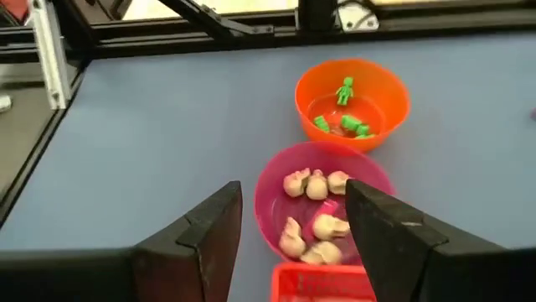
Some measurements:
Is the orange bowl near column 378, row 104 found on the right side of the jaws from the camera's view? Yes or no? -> Yes.
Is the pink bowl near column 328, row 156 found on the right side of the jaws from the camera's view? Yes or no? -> Yes.
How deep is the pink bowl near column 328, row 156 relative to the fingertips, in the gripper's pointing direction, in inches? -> 5.9 inches.
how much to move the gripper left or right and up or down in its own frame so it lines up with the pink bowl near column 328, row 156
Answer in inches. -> Right 1.9 inches, then down 1.6 inches.
